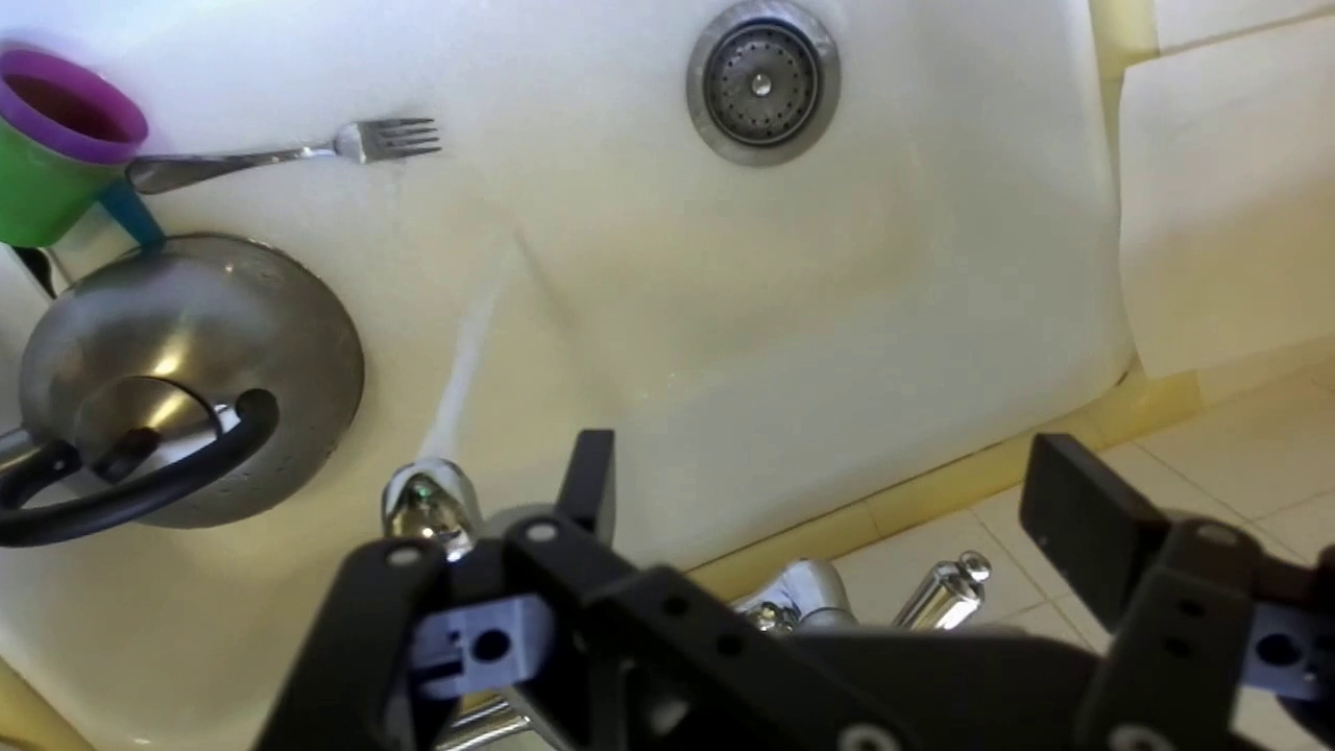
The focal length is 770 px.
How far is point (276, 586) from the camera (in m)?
0.611
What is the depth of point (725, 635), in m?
0.086
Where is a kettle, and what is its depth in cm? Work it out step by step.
Location: (192, 368)
Edges: (159, 244), (190, 527)
Span in the image = √((190 - 159)² + (527 - 244)²) = 285 px
Physical span ≈ 18.5 cm
Distance from the camera = focal length × physical span / span in the image = 770 × 18.5 / 285 = 50.0 cm
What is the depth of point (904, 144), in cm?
57.0
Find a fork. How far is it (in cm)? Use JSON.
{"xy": [372, 139], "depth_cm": 51.9}
